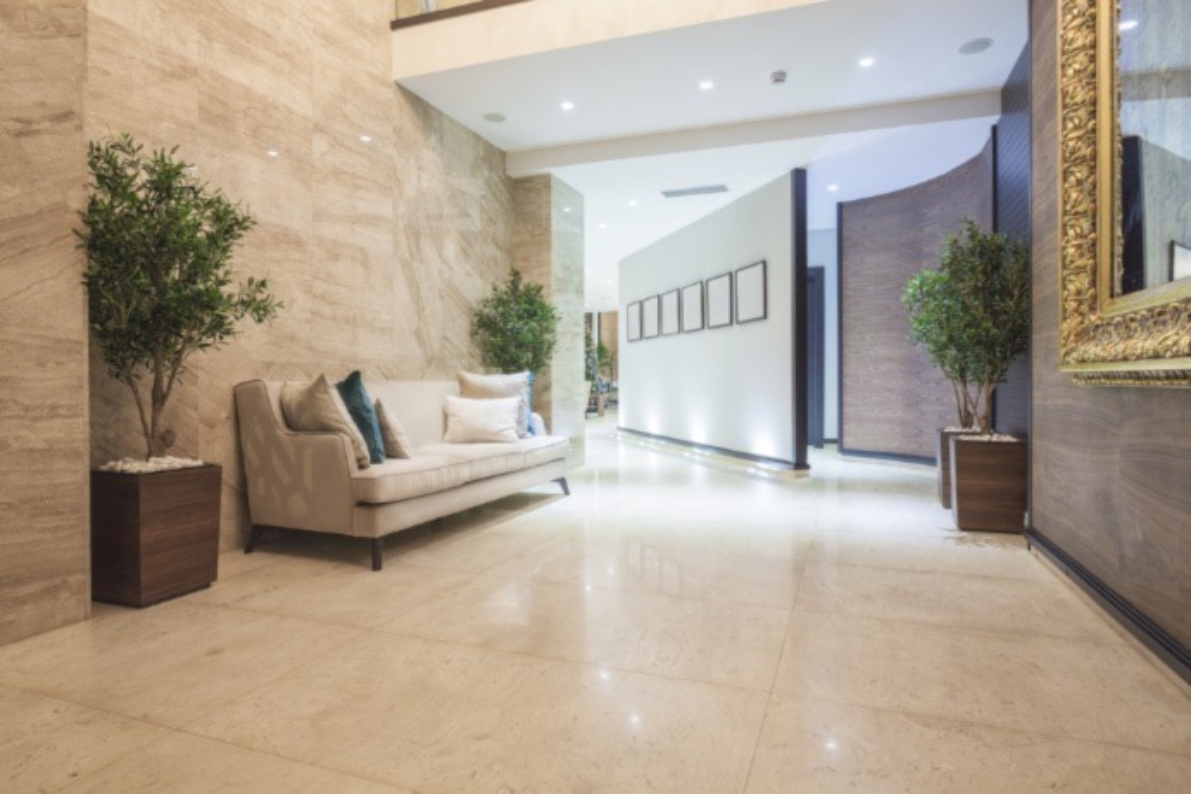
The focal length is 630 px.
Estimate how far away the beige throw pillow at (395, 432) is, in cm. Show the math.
Edges: (376, 398), (403, 459)
Actual size ≈ 41.7 cm
Size in the image = √((403 − 376)² + (459 − 398)²) = 67 px
Depth = focal length × actual size / size in the image = 630 × 41.7 / 67 = 392.1 cm
